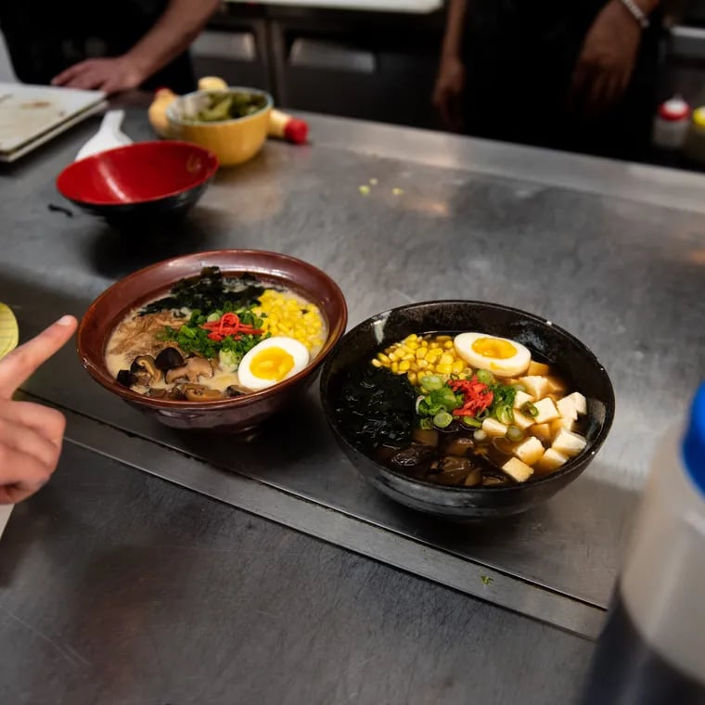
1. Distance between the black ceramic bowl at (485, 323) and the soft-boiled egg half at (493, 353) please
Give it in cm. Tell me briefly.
Somewhere around 2.7 cm.
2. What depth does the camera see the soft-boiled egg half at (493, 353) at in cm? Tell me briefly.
Depth: 73.0 cm.
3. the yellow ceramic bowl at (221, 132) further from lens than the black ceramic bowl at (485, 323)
Yes.
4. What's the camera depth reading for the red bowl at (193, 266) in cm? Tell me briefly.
Maybe 82.2 cm.
